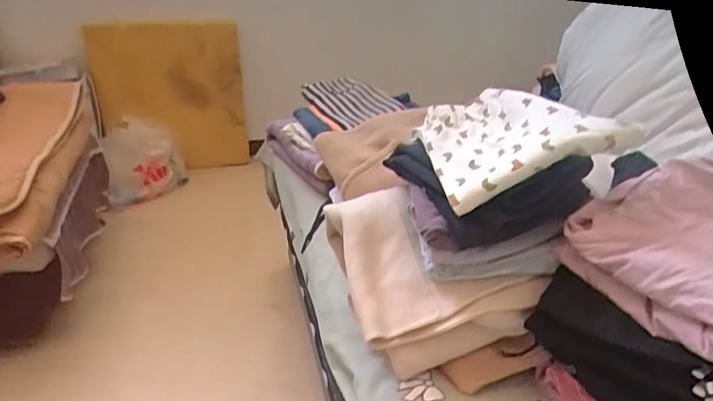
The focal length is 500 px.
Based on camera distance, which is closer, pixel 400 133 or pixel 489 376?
pixel 489 376

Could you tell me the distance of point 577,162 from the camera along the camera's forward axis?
21.79 inches

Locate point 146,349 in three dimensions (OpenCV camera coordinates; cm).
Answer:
(-58.9, 41.6, 138.8)

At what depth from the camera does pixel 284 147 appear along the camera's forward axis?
3.748 feet

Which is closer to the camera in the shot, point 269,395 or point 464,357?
point 464,357

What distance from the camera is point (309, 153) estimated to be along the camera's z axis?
1.091 meters

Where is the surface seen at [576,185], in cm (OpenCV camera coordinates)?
(25.2, -1.7, 56.9)

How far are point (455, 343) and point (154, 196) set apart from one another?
1830 millimetres

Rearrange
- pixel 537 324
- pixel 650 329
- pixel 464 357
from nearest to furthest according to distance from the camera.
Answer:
pixel 650 329
pixel 537 324
pixel 464 357

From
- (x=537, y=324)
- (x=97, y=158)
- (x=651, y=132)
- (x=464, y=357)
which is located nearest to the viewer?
(x=537, y=324)

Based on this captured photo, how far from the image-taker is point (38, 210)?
126.7 cm

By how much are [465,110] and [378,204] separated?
18.3 centimetres

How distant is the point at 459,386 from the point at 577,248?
225 millimetres

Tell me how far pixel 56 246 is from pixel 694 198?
4.645 ft

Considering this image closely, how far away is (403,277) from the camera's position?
25.24 inches

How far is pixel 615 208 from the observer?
56.3 centimetres

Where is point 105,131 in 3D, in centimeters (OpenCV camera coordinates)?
(-126.9, -35.1, 250.8)

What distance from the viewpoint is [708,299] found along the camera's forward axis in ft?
1.493

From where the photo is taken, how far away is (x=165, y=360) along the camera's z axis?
1320 millimetres

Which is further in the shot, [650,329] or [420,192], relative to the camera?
[420,192]

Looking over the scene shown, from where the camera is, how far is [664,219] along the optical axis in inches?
21.36

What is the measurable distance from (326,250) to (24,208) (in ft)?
2.797

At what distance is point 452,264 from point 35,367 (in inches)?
50.43
